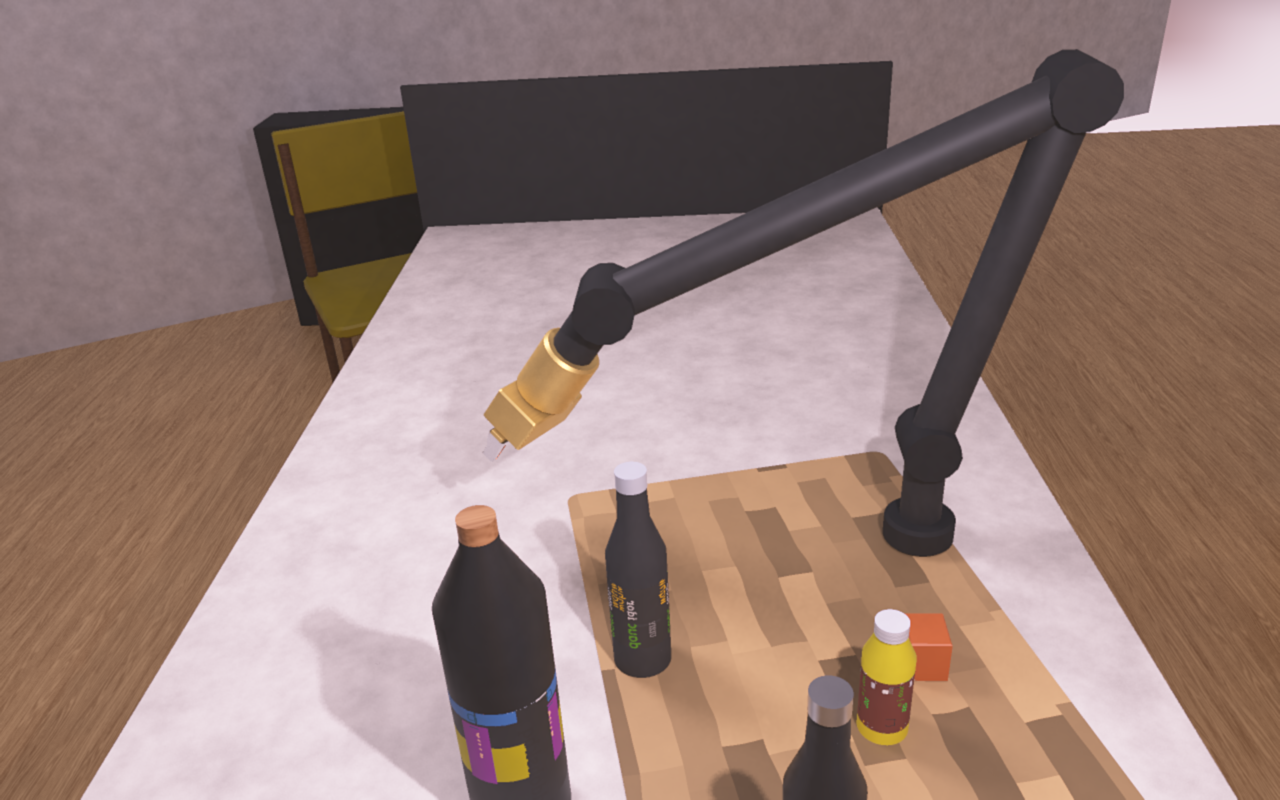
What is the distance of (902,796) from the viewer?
2.805ft

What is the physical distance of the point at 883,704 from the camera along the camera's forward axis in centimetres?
88.0

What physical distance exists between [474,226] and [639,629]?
1471 mm

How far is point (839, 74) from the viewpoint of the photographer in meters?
2.07

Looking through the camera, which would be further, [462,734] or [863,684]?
[863,684]

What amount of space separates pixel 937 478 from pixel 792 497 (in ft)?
0.71

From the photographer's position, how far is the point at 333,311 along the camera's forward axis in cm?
245.7

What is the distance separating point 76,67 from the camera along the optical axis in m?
3.13

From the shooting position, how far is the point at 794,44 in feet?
14.03

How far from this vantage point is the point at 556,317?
1778 mm

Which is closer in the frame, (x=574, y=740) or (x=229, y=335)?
(x=574, y=740)

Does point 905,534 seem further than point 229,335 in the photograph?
No

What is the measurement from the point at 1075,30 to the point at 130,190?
14.498ft

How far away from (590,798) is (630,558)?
0.21 meters

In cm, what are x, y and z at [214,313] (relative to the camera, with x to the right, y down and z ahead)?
(-157.7, -32.1, 364.3)

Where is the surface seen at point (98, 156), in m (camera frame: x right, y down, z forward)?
(-1.796, -0.808, 3.261)

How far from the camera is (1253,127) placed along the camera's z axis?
5.12 meters
